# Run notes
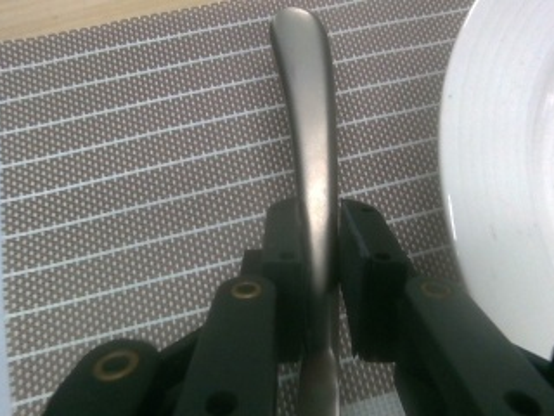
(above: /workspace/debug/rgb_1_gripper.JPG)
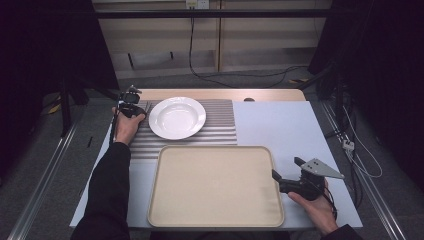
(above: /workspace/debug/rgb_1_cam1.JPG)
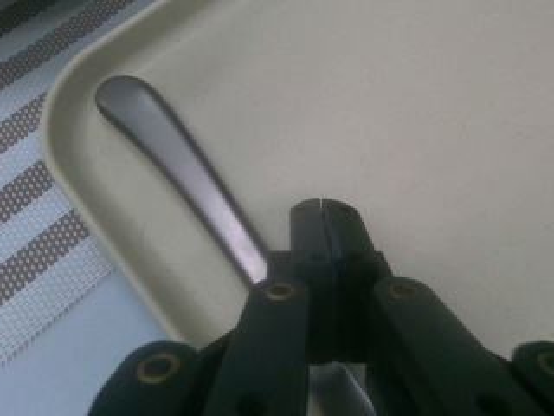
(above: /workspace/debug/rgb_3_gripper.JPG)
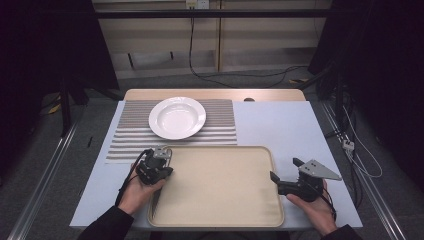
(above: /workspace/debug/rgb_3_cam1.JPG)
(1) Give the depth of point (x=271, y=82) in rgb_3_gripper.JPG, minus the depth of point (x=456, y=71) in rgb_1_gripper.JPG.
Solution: 32 millimetres
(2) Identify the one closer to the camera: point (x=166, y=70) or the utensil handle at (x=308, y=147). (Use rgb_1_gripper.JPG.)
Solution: the utensil handle at (x=308, y=147)
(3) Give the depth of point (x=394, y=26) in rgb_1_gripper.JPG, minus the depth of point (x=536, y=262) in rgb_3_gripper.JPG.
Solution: 29 millimetres
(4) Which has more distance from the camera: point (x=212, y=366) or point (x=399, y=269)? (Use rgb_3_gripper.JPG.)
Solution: point (x=399, y=269)
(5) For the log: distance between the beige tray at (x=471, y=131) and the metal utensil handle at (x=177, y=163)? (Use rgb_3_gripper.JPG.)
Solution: 99 millimetres
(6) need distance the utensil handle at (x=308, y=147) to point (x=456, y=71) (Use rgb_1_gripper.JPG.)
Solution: 46 millimetres
